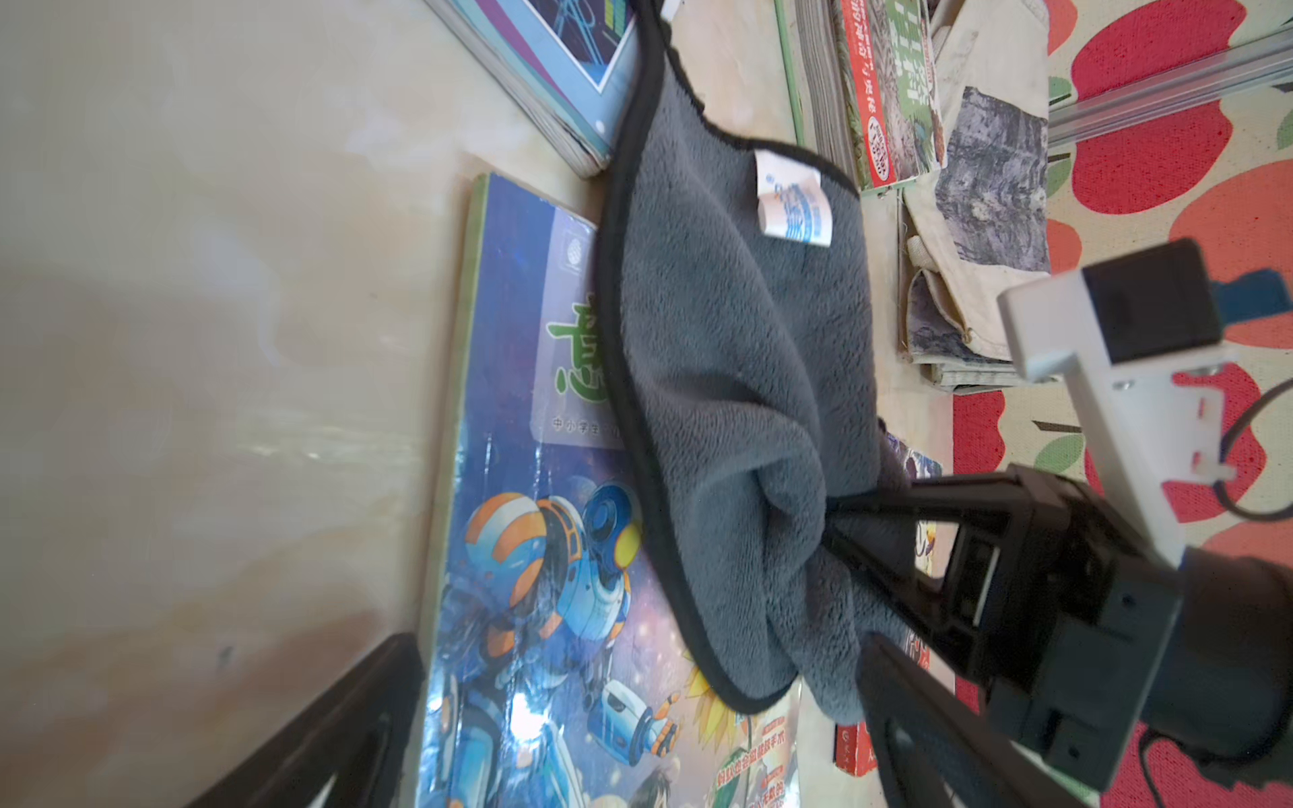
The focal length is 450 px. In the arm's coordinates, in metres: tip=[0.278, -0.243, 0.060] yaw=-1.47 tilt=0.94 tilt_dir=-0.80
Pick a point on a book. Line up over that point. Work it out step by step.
Book: at (576, 711)
Going straight down, the gripper lands at: (532, 602)
Offset right in the image ≈ 0.015 m
Offset up in the image ≈ -0.034 m
Image right, in the arm's axes = (cos(yaw), sin(yaw)) = (cos(-1.47), sin(-1.47)) = (0.101, -0.995)
Image up, in the arm's axes = (-sin(yaw), cos(yaw)) = (0.995, 0.101)
Move = offset right × image right + offset up × image up = 0.015 × (0.101, -0.995) + (-0.034) × (0.995, 0.101) = (-0.032, -0.018) m
Goal = tip + move = (0.278, -0.243) + (-0.032, -0.018) = (0.246, -0.261) m
Distance to move = √((-0.032)² + (-0.018)²) = 0.037 m
Already lined up (within 0.02 m)? 0.037 ≥ 0.02, so no
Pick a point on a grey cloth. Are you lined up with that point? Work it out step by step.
Grey cloth: at (734, 315)
Going straight down, the gripper lands at: (532, 602)
Offset right in the image ≈ 0.065 m
Offset up in the image ≈ 0.080 m
Image right, in the arm's axes = (cos(yaw), sin(yaw)) = (cos(-1.47), sin(-1.47)) = (0.101, -0.995)
Image up, in the arm's axes = (-sin(yaw), cos(yaw)) = (0.995, 0.101)
Move = offset right × image right + offset up × image up = 0.065 × (0.101, -0.995) + 0.080 × (0.995, 0.101) = (0.086, -0.057) m
Goal = tip + move = (0.278, -0.243) + (0.086, -0.057) = (0.364, -0.300) m
Distance to move = √(0.086² + (-0.057)²) = 0.103 m
Lined up (within 0.02 m)? 0.103 ≥ 0.02, so no
